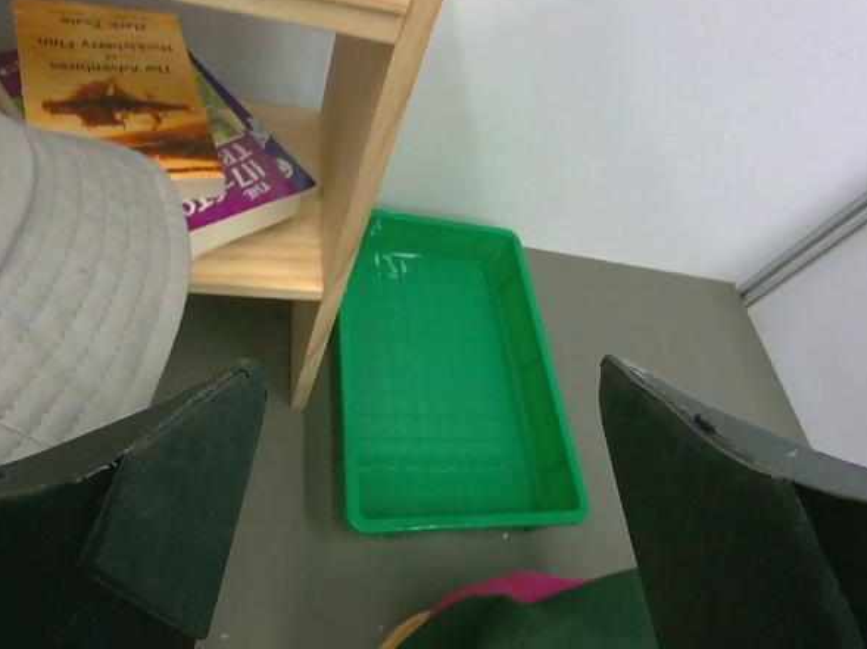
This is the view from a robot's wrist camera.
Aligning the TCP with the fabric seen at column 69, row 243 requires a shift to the left.
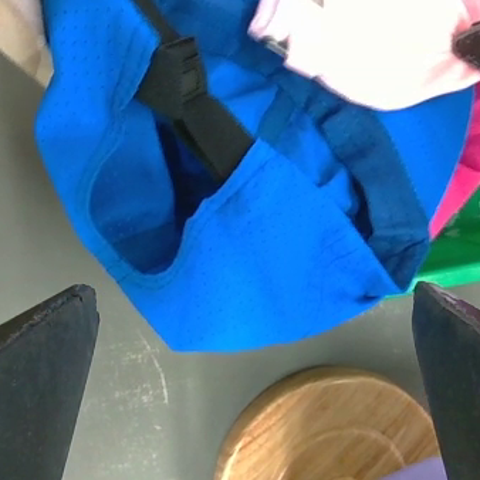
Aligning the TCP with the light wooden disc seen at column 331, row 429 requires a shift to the right.
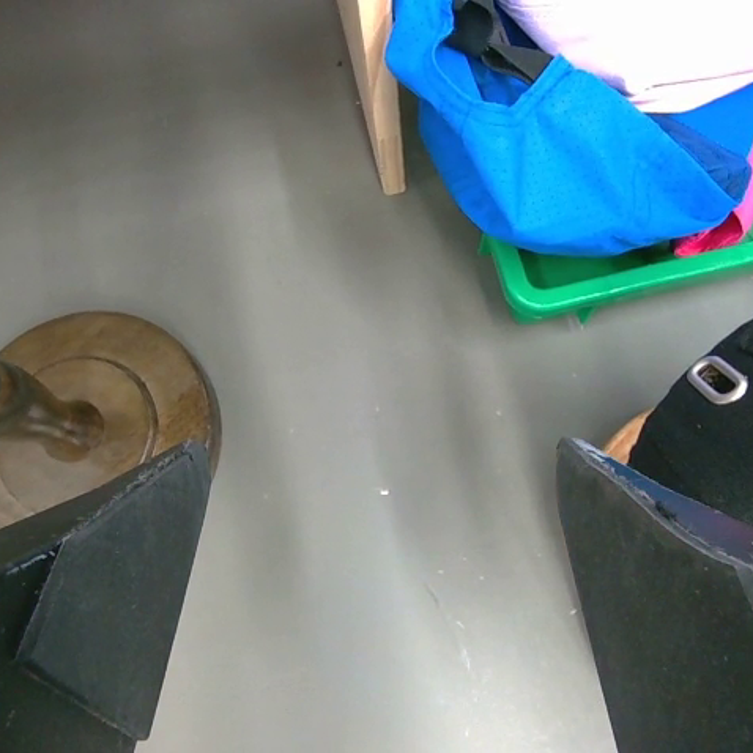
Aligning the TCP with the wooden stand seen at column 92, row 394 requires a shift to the left.
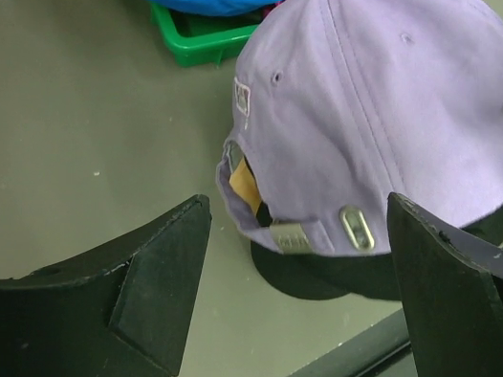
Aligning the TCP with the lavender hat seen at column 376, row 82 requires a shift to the right.
